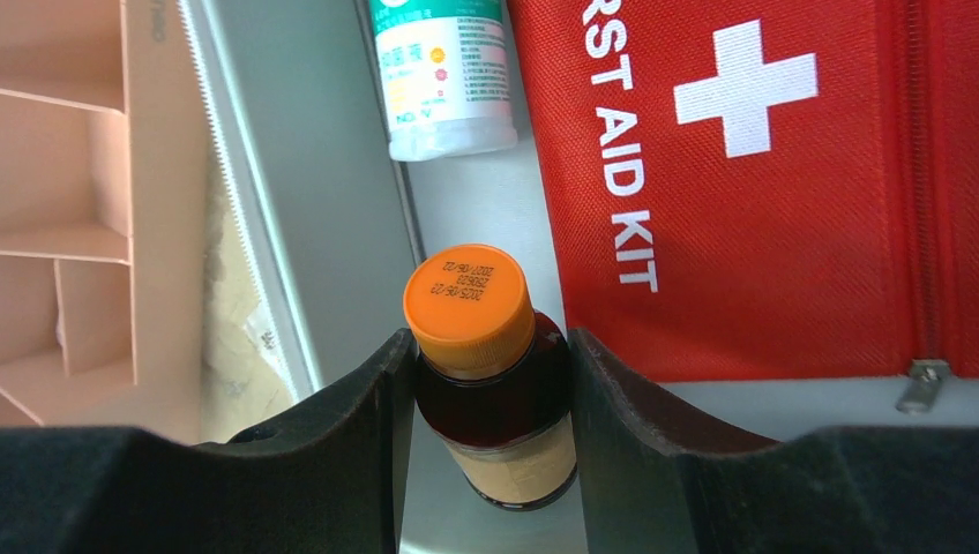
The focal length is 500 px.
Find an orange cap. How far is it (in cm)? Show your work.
Position in the image: (466, 299)
Edge pixels: (452, 247), (486, 376)
Span in the image = sqrt((486 - 452)^2 + (376 - 247)^2) = 133 px
Physical span: about 3.3 cm
Distance = focal length * physical span / span in the image = 500 * 3.3 / 133 = 12.4 cm
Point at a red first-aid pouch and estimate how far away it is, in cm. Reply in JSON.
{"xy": [756, 127], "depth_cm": 14.3}
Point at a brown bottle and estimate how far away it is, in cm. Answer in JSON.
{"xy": [494, 360], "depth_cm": 11.8}
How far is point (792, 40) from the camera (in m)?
0.134
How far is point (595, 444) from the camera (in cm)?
10.2
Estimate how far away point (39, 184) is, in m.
0.265
